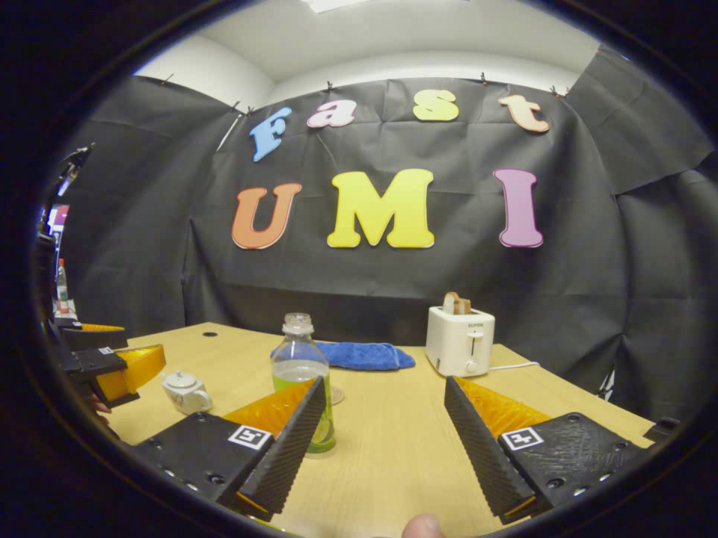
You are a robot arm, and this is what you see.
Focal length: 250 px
Question: What's the camera's distance to the spot at (205, 264)? I need it in centimeters.
Answer: Roughly 92.4 centimeters.

Question: Does the spot at (558, 382) or the spot at (426, 254) sit farther from the camera?
Answer: The spot at (426, 254).

Question: Determine whether the spot at (425, 302) or the spot at (387, 414) is closer to the camera.
Answer: The spot at (387, 414).

Question: From the camera, how far is the spot at (424, 414)? I need it in centimeters.
Answer: Roughly 33.3 centimeters.

